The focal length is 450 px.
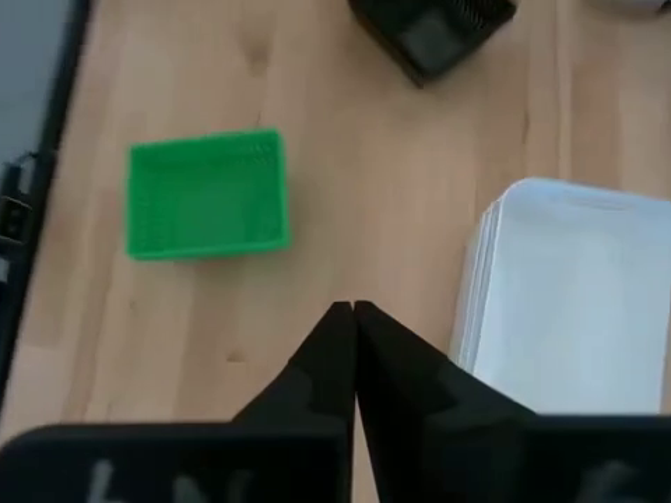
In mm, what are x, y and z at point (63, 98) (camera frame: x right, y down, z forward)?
(-326, -183, 507)

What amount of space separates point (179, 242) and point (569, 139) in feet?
1.375

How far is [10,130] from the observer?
1449 mm

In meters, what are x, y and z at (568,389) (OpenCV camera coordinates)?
(0.211, 0.126, 0.415)

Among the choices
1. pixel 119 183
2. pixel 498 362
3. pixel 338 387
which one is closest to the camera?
pixel 338 387

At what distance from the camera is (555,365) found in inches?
16.48

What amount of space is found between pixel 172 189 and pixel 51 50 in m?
1.482

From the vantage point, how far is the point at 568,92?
481mm

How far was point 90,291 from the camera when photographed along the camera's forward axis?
46.3cm

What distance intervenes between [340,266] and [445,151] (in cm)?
16.5

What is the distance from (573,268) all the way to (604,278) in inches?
1.13

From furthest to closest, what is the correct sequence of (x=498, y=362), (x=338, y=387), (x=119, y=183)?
(x=119, y=183) > (x=498, y=362) > (x=338, y=387)

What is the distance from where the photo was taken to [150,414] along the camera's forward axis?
0.434 metres

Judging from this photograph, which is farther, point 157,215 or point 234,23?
point 234,23

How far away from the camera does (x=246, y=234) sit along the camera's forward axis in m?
0.455

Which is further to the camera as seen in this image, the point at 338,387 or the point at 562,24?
the point at 562,24

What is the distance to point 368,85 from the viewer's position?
49.5 cm

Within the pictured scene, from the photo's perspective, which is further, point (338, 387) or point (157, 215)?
point (157, 215)

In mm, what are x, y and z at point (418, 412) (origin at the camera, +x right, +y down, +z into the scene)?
(12, 23, 63)

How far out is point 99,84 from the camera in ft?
1.685

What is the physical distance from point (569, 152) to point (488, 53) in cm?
14.0

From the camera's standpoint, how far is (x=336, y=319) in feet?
0.291

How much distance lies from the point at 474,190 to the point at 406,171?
0.238 ft
